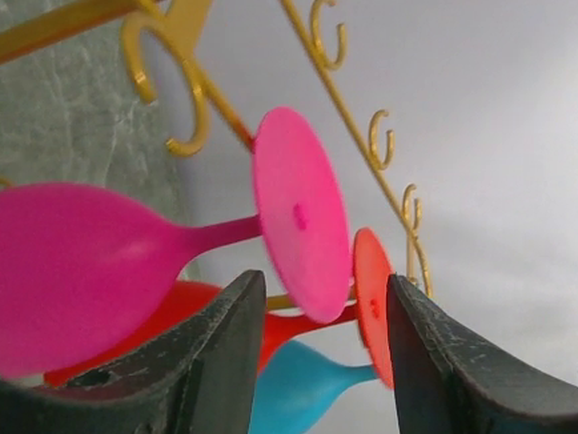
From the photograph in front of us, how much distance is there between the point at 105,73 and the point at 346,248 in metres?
0.503

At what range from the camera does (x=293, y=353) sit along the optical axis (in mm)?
320

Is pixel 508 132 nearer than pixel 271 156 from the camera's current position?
No

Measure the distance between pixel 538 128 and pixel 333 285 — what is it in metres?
0.484

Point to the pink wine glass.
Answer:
[25,272]

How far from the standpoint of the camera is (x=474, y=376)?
7.7cm

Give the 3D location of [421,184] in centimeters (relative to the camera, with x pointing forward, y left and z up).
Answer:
(62.2, -16.1, 3.9)

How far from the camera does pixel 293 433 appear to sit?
313 millimetres

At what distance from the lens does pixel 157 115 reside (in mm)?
690

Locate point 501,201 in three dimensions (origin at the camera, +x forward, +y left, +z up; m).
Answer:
(0.592, -0.249, 0.018)

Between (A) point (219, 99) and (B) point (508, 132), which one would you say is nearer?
(A) point (219, 99)

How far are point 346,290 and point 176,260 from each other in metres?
0.065

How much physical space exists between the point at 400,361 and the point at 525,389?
5.4 centimetres

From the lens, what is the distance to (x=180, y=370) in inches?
3.27

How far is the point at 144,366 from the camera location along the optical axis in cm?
8.3

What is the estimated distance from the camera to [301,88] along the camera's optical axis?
66.5cm

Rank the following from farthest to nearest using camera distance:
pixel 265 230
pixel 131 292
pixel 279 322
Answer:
pixel 279 322
pixel 131 292
pixel 265 230

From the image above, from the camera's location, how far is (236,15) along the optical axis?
68.7cm

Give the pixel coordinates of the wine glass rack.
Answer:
[39,29]
